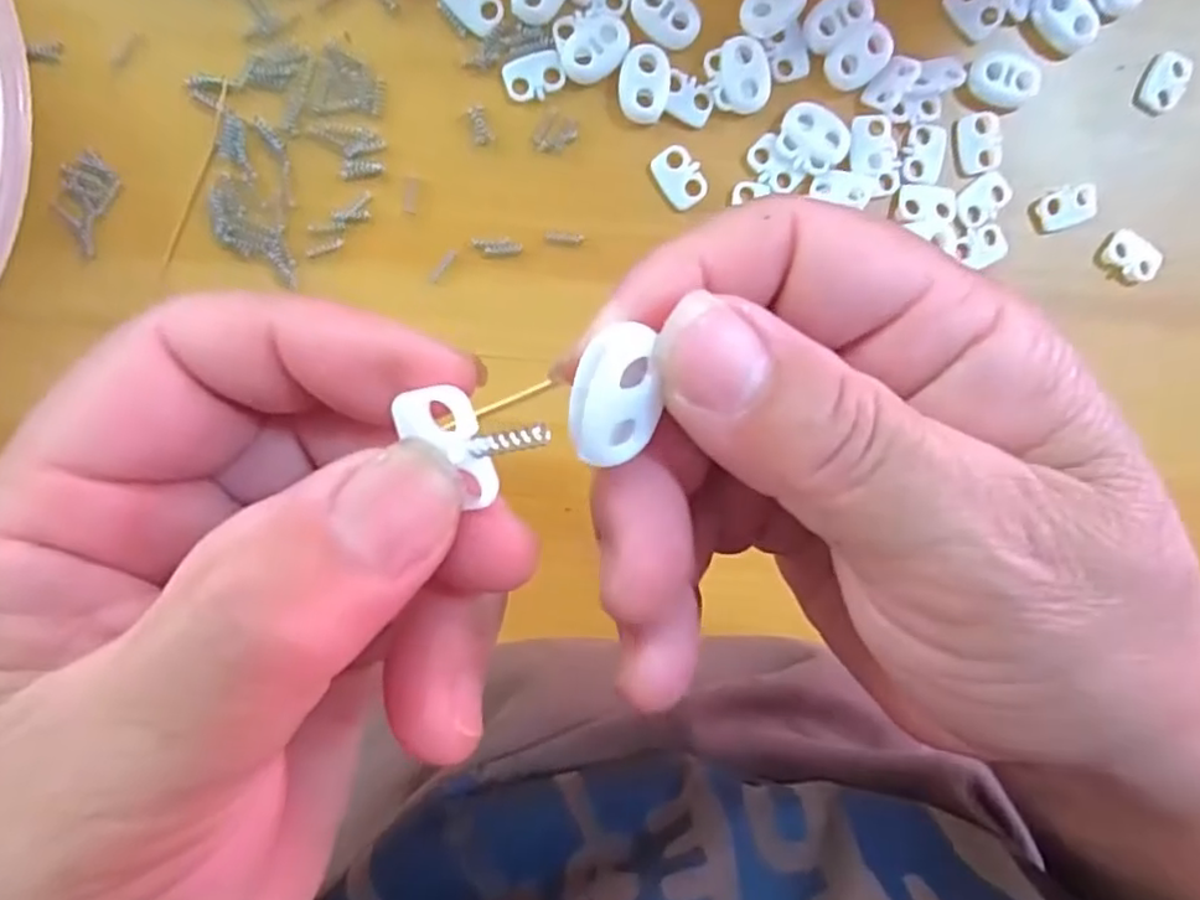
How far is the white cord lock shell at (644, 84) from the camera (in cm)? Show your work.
Edge pixels: (647, 43), (641, 124)
Actual span ≈ 2.5 cm
Apparent span = √((647 − 641)² + (124 − 43)²) = 81 px
Focal length ≈ 750 px
Depth = focal length × actual span ÷ apparent span = 750 × 2.5 ÷ 81 = 23.1 cm
